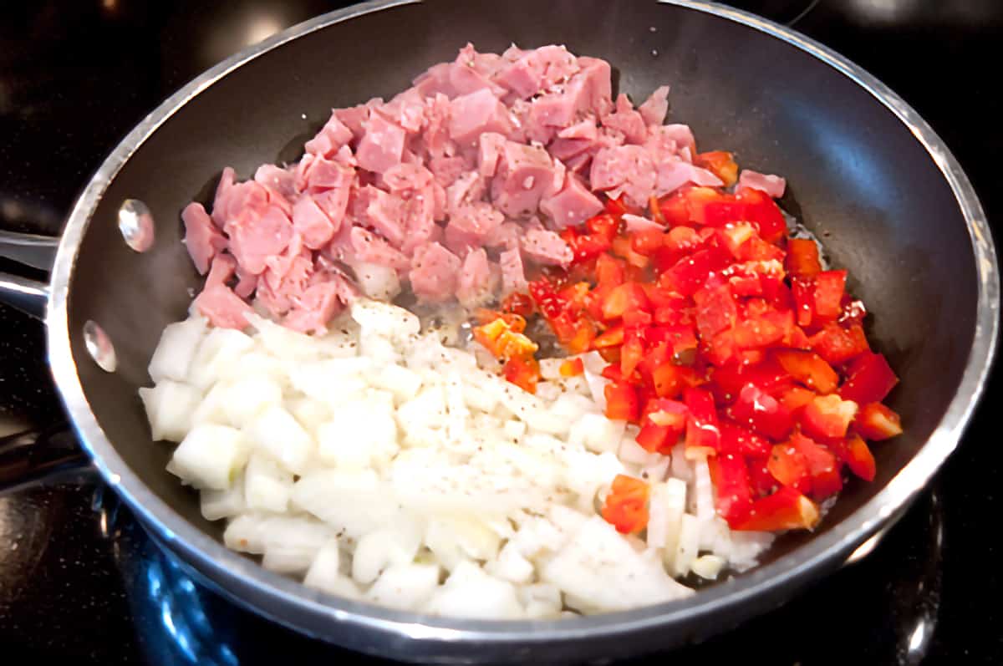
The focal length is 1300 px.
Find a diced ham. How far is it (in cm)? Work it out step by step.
Location: (442, 190)
Opposite edges: (196, 265), (688, 129)
Size in the image = √((688 − 196)² + (265 − 129)²) = 510 px
Real size ≈ 15.5 cm
Distance = focal length × real size / size in the image = 1300 × 15.5 / 510 = 39.5 cm
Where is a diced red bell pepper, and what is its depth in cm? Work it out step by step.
Location: (781, 512)
Opposite edges: (731, 526), (817, 506)
Size in the image = √((817 − 731)² + (526 − 506)²) = 88 px
Real size ≈ 2.1 cm
Distance = focal length × real size / size in the image = 1300 × 2.1 / 88 = 31.0 cm
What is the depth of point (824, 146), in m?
0.39
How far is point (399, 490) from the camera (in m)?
0.33
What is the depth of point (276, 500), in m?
0.33
